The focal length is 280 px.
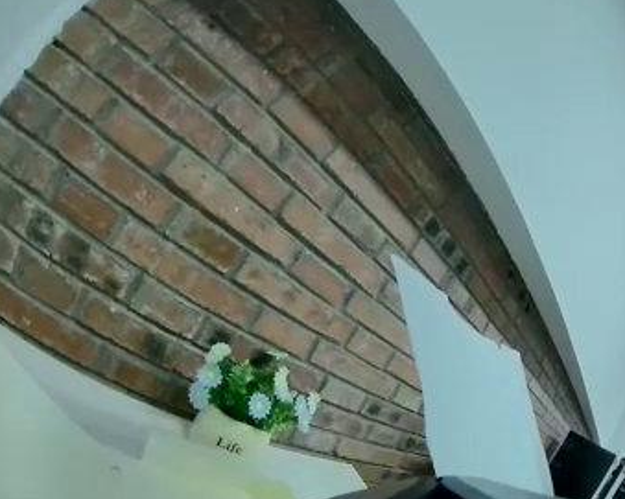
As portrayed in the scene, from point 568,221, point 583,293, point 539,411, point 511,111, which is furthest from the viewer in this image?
point 539,411

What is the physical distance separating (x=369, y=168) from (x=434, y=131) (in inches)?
6.76

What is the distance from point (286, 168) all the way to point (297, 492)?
1.731 feet

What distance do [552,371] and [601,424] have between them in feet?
4.73

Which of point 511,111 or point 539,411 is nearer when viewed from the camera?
point 511,111

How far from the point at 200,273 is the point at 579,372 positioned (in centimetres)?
135.4

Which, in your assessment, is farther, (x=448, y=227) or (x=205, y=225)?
(x=448, y=227)

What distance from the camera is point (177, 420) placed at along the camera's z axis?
1.366ft

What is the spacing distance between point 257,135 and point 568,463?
6.449 feet

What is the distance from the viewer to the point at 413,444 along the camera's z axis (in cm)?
60.1

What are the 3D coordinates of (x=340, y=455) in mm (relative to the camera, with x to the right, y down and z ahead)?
(29, 461, 532)

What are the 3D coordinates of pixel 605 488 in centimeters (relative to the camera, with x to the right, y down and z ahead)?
(166.3, 139.1, 60.3)

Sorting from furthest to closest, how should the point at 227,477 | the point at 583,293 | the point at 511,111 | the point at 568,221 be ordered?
the point at 583,293
the point at 568,221
the point at 511,111
the point at 227,477

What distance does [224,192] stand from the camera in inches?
17.84

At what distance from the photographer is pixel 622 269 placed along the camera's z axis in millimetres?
722

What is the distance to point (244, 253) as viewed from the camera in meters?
0.47

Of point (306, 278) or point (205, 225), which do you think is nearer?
point (205, 225)

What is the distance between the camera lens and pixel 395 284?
0.55 meters

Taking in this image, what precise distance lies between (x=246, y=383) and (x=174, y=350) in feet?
0.45

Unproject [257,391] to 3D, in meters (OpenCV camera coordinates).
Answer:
(-0.091, 0.195, 0.385)

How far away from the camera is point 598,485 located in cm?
54.7

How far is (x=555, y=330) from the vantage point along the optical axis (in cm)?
65.5

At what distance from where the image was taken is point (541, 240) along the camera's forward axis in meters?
0.49
